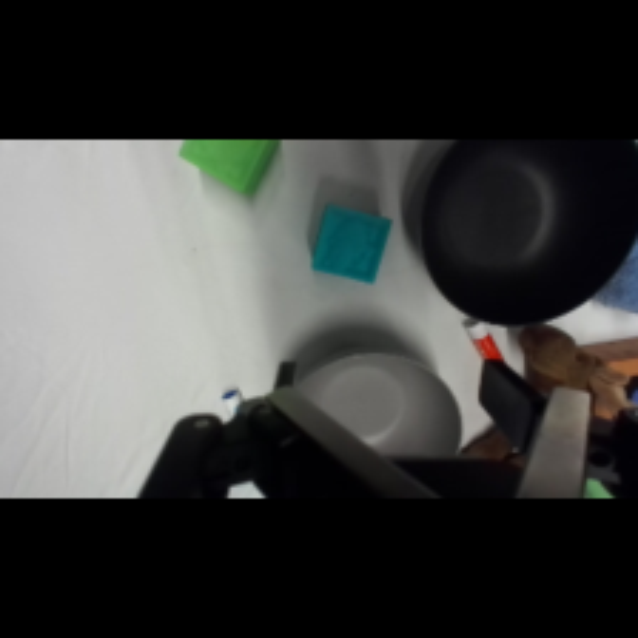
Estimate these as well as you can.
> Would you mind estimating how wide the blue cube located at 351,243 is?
0.053 metres
